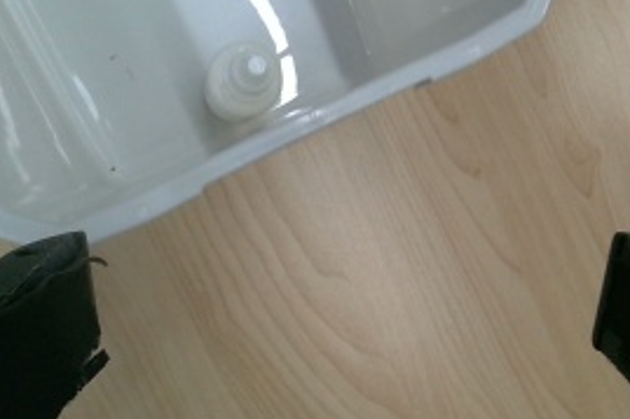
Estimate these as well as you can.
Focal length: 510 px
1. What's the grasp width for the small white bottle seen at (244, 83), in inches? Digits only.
1.4
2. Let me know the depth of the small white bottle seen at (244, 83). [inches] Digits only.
9.8
